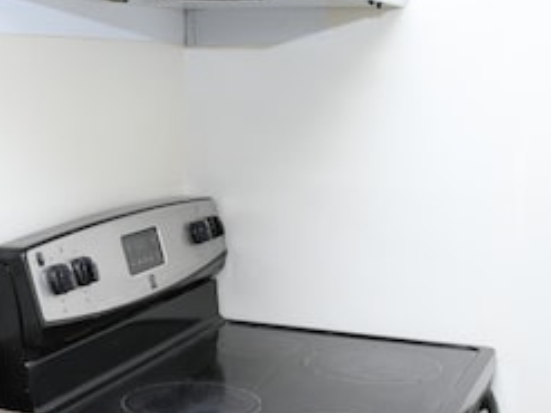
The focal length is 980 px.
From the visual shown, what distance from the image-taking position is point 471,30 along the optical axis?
1.78 meters

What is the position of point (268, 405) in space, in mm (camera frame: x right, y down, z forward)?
(-10, 296, 1469)

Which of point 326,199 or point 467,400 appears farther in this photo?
point 326,199

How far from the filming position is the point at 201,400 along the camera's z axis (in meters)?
1.46

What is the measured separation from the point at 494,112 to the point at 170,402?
2.50ft

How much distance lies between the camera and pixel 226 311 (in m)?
1.99

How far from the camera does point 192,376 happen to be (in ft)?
5.25

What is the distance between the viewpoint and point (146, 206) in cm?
170

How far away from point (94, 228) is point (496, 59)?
2.46 feet

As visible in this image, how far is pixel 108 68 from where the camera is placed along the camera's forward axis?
169 cm

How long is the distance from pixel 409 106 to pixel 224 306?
53cm

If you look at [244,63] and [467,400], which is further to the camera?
[244,63]

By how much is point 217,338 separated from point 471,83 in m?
0.64

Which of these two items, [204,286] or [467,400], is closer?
[467,400]

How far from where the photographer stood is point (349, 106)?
1855mm

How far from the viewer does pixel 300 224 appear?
1906mm

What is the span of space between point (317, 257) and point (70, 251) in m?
0.61

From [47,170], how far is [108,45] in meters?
0.29

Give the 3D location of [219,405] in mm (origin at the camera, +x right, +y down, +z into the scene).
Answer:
(-82, 295, 1450)

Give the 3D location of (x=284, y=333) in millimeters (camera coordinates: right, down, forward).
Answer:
(15, 244, 1901)

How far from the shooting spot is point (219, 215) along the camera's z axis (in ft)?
6.39
